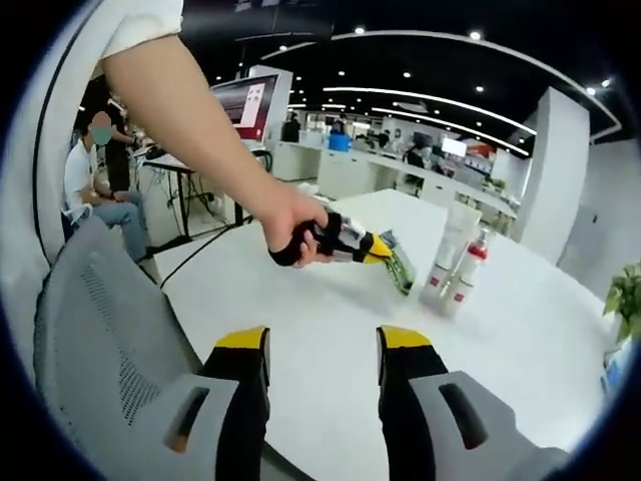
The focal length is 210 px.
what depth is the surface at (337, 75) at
It's about 3982 millimetres away.
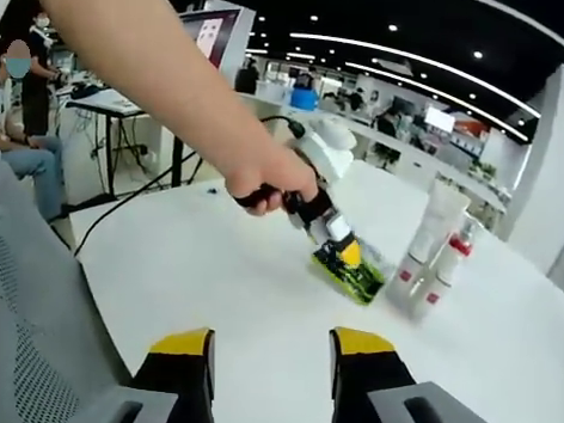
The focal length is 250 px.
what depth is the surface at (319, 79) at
It's about 4831 millimetres away.
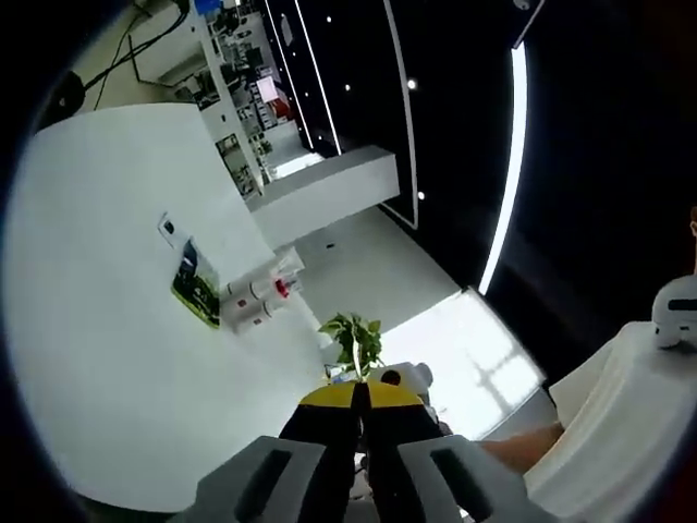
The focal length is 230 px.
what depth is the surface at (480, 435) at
It's about 1758 millimetres away.
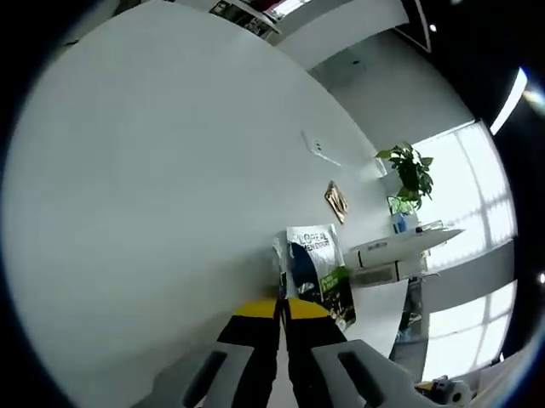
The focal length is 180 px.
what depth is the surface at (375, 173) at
It's about 857 millimetres away.
